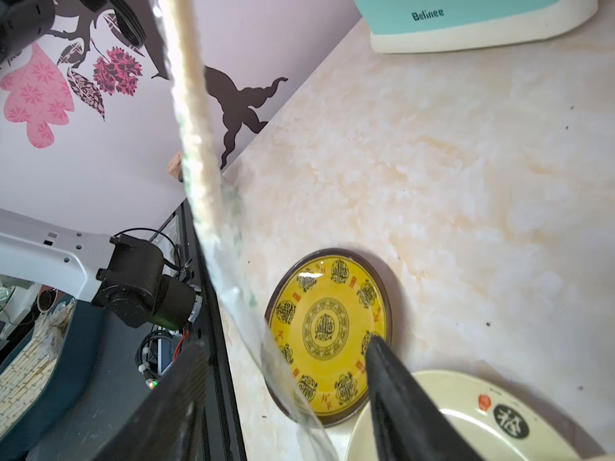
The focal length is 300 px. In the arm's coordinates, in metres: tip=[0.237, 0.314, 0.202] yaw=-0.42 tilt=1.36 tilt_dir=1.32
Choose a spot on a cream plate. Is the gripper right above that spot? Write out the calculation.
Cream plate: pixel (501, 427)
Going straight down, the gripper lands at: (464, 455)
Error right in the picture: about 0.029 m
Error up in the picture: about 0.009 m
Picture right, in the arm's axes = (cos(yaw), sin(yaw)) = (cos(-0.42), sin(-0.42)) = (0.913, -0.408)
Picture up, in the arm's axes = (-sin(yaw), cos(yaw)) = (0.408, 0.913)
Move = error right * picture right + error up * picture up = 0.029 * (0.913, -0.408) + 0.009 * (0.408, 0.913) = (0.030, -0.004) m
Goal = tip + move = (0.237, 0.314) + (0.030, -0.004) = (0.267, 0.310) m
Length of the move = sqrt(0.030^2 + (-0.004)^2) = 0.030 m
Lined up (within 0.02 m)? 0.030 >= 0.02, so no
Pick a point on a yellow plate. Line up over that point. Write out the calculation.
Yellow plate: pixel (329, 309)
Going straight down, the gripper lands at: (464, 455)
Error right in the picture: about -0.084 m
Error up in the picture: about 0.116 m
Picture right, in the arm's axes = (cos(yaw), sin(yaw)) = (cos(-0.42), sin(-0.42)) = (0.913, -0.408)
Picture up, in the arm's axes = (-sin(yaw), cos(yaw)) = (0.408, 0.913)
Move = error right * picture right + error up * picture up = -0.084 * (0.913, -0.408) + 0.116 * (0.408, 0.913) = (-0.029, 0.140) m
Goal = tip + move = (0.237, 0.314) + (-0.029, 0.140) = (0.208, 0.454) m
Length of the move = sqrt((-0.029)^2 + 0.140^2) = 0.143 m
Lined up before the move (within 0.02 m)? 0.143 >= 0.02, so no
